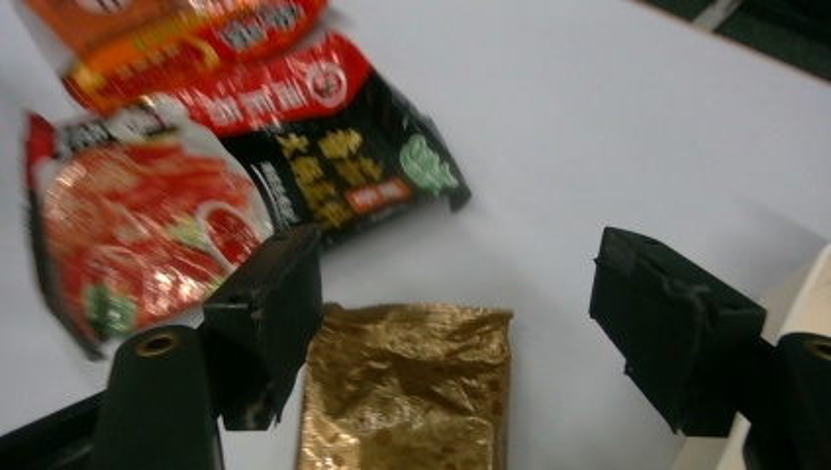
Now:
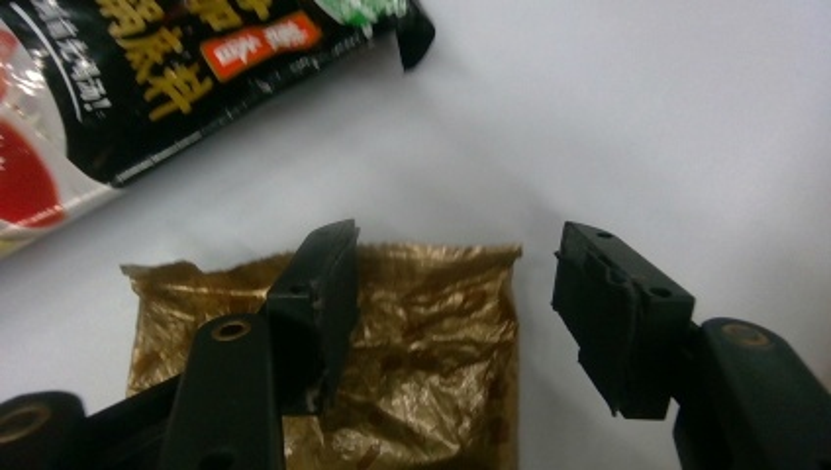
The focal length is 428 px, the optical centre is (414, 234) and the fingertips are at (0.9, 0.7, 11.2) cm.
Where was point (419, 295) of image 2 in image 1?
[455, 335]
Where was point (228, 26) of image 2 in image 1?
[359, 183]
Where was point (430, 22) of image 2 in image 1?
[469, 190]
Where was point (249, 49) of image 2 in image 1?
[371, 197]
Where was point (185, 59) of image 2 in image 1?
[336, 199]
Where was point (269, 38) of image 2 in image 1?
[381, 191]
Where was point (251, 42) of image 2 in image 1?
[372, 192]
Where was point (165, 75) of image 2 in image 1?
[325, 206]
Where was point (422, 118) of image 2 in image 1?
[462, 240]
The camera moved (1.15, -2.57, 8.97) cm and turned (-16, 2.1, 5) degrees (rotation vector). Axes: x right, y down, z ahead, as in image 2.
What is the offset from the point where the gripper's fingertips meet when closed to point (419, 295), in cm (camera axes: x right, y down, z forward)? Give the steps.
Match in image 1: (455, 335)
Lens distortion: small
Corrected for the turn = (455, 335) rotated by (16, -2.1, -5) degrees = (442, 211)
Parallax in y = 211 - 295 = -84 px
Pixels from centre = 211 - 234 = -23 px
Depth = (focal length * move down - pixels from centre * move ahead) / parallax = (428 * (-2.57) - (-23) * 8.97) / (-84) = (-1099.96 - (-206.31)) / (-84) = -893.65 / (-84) = 10.6 cm
Right of the camera = (x - centre x) * depth / focal length = (419 - 414) * 10.6 / 428 = 0.1 cm
Down from the camera = (y - centre y) * depth / focal length = (295 - 234) * 10.6 / 428 = 1.5 cm
Offset = (right, down, depth) - fingertips = (0.1, 1.5, 10.6) - (0.9, 0.7, 11.2) = (-0.8, 0.8, -0.6) cm
Would closing now pinch that exact spot? yes
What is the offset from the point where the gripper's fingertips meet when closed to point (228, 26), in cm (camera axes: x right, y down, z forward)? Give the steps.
Match in image 1: (359, 183)
Lens distortion: small
Corrected for the turn = (359, 183) rotated by (16, -2.1, -5) degrees = (328, 60)
Parallax in x = 328 - 228 = 100 px
Pixels from centre = 328 - 414 = -86 px
Depth = (focal length * move right - pixels from centre * move ahead) / parallax = (428 * 1.15 - (-86) * 8.97) / 100 = (492.2 - (-771.42)) / 100 = 1263.62 / 100 = 12.6 cm
Right of the camera = (x - centre x) * depth / focal length = (228 - 414) * 12.6 / 428 = -5.5 cm
Down from the camera = (y - centre y) * depth / focal length = (26 - 234) * 12.6 / 428 = -6.1 cm
Offset = (right, down, depth) - fingertips = (-5.5, -6.1, 12.6) - (0.9, 0.7, 11.2) = (-6.4, -6.8, 1.4) cm
Would closing now pinch that exact spot? no
